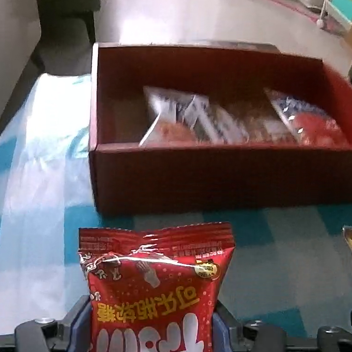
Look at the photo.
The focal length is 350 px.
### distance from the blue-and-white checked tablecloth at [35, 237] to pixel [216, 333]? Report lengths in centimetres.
18.5 centimetres

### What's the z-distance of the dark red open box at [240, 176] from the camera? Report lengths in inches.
10.1 inches

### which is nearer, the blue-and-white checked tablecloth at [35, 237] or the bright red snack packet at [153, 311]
The bright red snack packet

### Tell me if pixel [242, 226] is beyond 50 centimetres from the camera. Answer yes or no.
No

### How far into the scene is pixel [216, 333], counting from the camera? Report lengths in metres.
0.114 metres

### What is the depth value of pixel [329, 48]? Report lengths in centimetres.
119.9 centimetres

